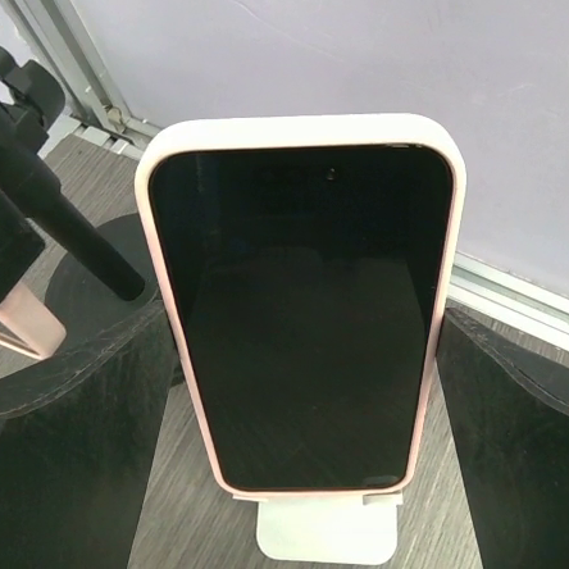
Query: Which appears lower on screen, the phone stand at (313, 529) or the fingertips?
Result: the phone stand at (313, 529)
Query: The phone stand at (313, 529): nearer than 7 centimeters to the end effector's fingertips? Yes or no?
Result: no
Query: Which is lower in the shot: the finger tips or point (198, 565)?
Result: point (198, 565)
